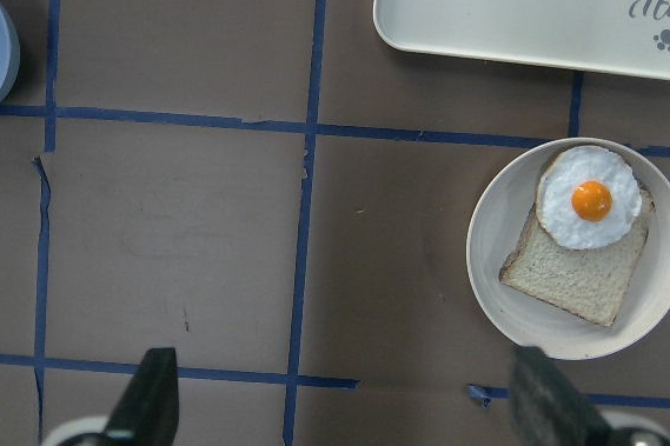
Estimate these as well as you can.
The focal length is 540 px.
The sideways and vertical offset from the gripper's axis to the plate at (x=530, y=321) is 20 cm to the right and 12 cm down.
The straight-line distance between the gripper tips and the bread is 41 cm.
